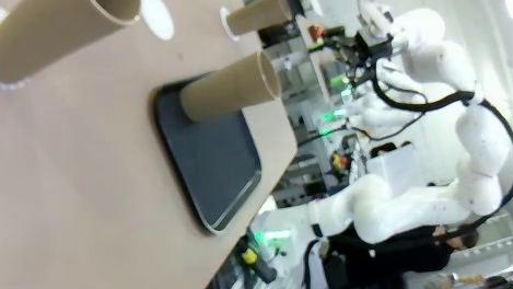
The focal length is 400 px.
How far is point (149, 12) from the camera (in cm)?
65.5
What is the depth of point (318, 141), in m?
2.862
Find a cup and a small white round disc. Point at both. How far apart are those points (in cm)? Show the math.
Cup: at (244, 83), depth: about 61.5 cm
Small white round disc: at (156, 18), depth: about 67.9 cm
Difference across the image: about 21.5 cm
Depth difference = 67.9 - 61.5 = 6.4 cm
Distance = sqrt(difference across the image^2 + depth difference^2) = sqrt(21.5^2 + 6.4^2) = 22.4 cm
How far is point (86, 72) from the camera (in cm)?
47.9
